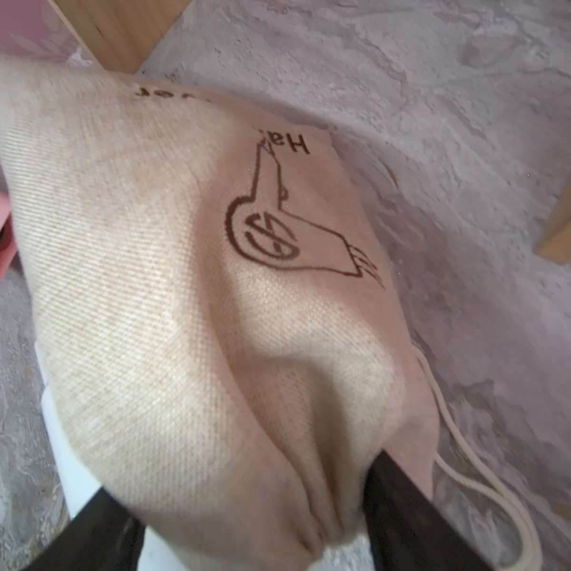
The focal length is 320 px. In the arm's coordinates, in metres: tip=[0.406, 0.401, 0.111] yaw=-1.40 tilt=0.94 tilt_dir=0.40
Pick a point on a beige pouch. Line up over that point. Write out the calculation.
Beige pouch: at (189, 297)
Going straight down, the gripper lands at: (253, 462)
Gap right in the picture: about -0.003 m
Gap up in the picture: about 0.033 m
Picture right, in the arm's axes = (cos(yaw), sin(yaw)) = (cos(-1.40), sin(-1.40)) = (0.170, -0.985)
Picture up, in the arm's axes = (-sin(yaw), cos(yaw)) = (0.985, 0.170)
Move = gap right * picture right + gap up * picture up = -0.003 * (0.170, -0.985) + 0.033 * (0.985, 0.170) = (0.032, 0.009) m
Goal = tip + move = (0.406, 0.401) + (0.032, 0.009) = (0.438, 0.410) m
Length of the move = sqrt(0.032^2 + 0.009^2) = 0.033 m
Lined up already (within 0.02 m)? 0.033 >= 0.02, so no
